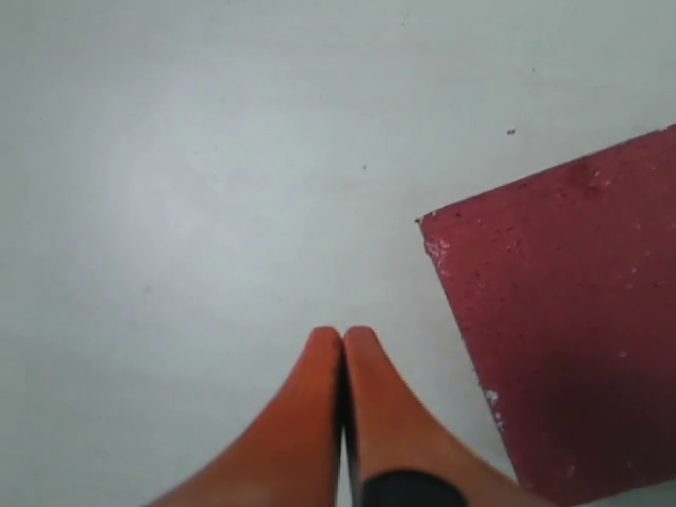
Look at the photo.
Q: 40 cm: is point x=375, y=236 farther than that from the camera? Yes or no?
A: no
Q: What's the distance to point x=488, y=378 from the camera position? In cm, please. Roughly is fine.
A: 20
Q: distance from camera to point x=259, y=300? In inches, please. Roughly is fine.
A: 10
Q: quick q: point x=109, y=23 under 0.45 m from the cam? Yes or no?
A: yes
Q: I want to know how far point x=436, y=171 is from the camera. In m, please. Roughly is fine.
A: 0.25
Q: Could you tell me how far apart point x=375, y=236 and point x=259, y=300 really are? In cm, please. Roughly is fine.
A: 7
